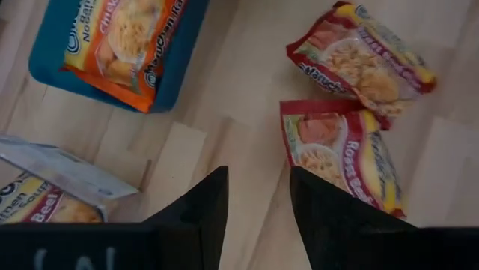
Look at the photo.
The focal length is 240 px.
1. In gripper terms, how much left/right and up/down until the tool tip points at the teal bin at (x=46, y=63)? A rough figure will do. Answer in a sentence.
To face the teal bin at (x=46, y=63) head-on, the hand should translate 0.19 m to the left and 0.04 m up.
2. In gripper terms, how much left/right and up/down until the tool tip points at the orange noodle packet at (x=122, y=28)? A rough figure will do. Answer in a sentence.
To face the orange noodle packet at (x=122, y=28) head-on, the hand should translate 0.11 m to the left and 0.07 m up.
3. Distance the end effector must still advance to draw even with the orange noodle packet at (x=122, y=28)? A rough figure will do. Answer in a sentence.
Only counting the approach direction, the orange noodle packet at (x=122, y=28) is forward of the fingertip plane by 0.12 m.
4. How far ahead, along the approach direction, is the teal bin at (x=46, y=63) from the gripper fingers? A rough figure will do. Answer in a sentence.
Measured along the approach axis, the fingertips are short of the teal bin at (x=46, y=63) by 0.13 m.
